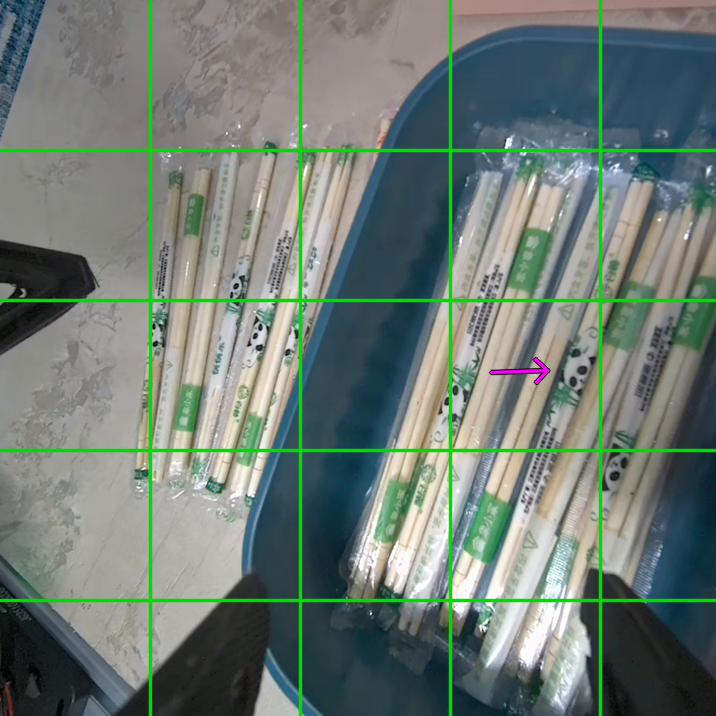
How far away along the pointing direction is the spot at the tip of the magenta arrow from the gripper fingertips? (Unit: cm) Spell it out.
Eleven centimetres.

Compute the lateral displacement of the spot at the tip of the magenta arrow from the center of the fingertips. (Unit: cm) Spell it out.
Right: five centimetres.

